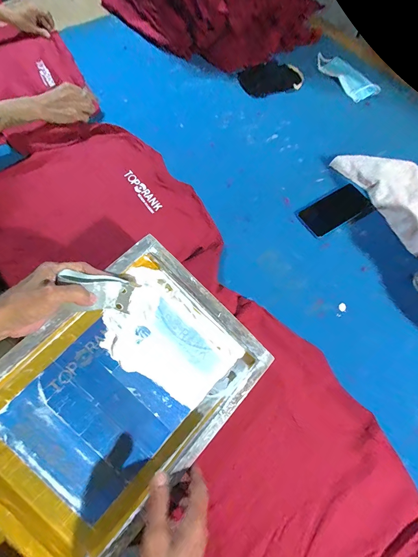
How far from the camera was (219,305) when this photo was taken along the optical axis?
47.0cm

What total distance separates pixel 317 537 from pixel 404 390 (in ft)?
0.886

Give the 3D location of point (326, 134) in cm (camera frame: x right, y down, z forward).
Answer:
(30.7, -37.6, 74.3)

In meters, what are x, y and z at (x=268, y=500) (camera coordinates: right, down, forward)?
(0.088, 0.330, 0.421)

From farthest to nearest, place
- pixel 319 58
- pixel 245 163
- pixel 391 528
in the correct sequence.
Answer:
pixel 319 58, pixel 245 163, pixel 391 528

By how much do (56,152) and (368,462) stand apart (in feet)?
2.864

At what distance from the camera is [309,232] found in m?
0.611

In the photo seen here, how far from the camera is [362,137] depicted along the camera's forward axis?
2.481 ft

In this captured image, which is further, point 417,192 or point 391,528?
point 417,192

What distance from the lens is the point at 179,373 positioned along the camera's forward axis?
469 mm

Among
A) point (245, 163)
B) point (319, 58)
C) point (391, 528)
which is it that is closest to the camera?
point (391, 528)

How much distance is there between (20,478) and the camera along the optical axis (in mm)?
386

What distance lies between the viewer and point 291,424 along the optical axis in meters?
0.468

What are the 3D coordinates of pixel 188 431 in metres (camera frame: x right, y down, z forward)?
(-0.033, 0.241, 0.449)

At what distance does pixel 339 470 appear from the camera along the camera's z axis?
43.8cm

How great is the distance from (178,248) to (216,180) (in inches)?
7.87

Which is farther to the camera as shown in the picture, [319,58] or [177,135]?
[319,58]

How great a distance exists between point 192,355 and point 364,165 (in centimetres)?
56.9

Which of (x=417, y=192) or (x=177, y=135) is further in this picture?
(x=177, y=135)

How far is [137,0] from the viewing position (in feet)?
2.806

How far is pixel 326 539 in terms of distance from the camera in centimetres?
40.5

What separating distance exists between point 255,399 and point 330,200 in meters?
0.459

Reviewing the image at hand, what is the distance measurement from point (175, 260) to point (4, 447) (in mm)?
358
